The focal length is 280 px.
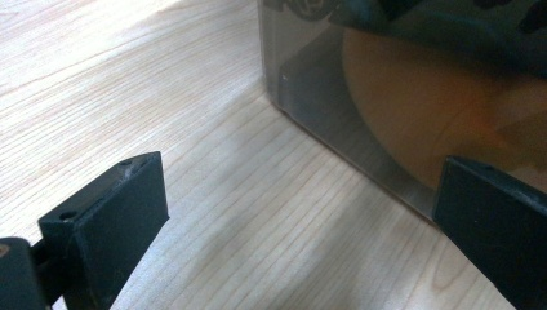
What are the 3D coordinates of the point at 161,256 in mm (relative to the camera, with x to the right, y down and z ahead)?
(-48, 43, 119)

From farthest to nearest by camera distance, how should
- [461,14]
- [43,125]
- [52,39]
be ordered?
1. [52,39]
2. [43,125]
3. [461,14]

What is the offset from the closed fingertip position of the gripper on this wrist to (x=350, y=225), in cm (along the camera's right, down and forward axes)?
(2.6, 2.5, 1.8)

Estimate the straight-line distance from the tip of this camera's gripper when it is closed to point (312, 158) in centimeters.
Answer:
3.6

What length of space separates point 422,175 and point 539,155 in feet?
0.109

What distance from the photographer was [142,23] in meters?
0.185

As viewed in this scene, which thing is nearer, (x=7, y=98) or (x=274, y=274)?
(x=274, y=274)

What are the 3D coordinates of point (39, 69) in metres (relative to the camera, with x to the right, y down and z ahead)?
(-0.136, -0.050, 0.161)

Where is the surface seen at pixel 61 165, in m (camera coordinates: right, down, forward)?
(-0.103, 0.005, 0.135)

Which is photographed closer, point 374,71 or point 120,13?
point 374,71

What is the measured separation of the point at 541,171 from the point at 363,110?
0.051 meters

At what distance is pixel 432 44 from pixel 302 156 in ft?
0.280

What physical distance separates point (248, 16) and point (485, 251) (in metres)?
0.189

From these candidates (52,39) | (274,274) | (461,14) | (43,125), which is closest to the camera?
(461,14)

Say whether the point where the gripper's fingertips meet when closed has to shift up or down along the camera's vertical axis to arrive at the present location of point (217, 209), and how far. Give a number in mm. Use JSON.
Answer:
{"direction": "down", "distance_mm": 18}

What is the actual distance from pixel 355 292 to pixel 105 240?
9.9cm

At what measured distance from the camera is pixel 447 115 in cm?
8.0

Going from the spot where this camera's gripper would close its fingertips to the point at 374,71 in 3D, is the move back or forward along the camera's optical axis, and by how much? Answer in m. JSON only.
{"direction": "back", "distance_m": 0.027}

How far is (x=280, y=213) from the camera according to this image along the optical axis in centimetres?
13.2

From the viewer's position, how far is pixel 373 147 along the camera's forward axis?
0.110 meters

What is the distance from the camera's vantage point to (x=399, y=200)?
139mm

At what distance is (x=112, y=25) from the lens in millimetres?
182

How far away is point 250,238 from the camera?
0.125 m

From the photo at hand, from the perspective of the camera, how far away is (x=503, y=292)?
0.069 metres

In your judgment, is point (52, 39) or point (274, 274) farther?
point (52, 39)

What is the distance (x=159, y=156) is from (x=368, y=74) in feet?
0.231

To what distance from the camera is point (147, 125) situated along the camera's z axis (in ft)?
0.487
